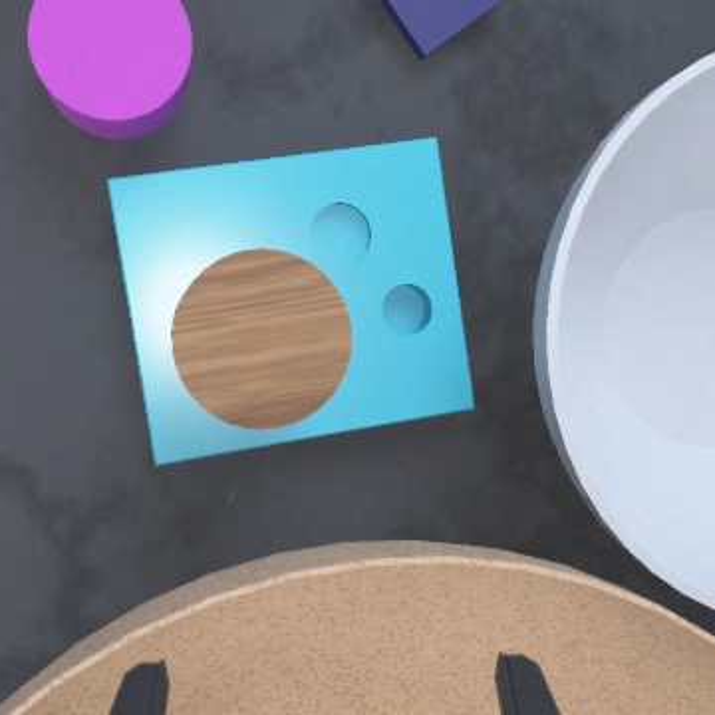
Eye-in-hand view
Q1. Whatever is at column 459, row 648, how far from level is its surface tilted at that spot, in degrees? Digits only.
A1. 43

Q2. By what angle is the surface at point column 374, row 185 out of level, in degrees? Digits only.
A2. 0

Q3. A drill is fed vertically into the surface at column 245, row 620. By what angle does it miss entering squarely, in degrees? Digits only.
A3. 46

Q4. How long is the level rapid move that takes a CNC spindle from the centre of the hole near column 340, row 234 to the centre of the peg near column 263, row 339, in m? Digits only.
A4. 0.035

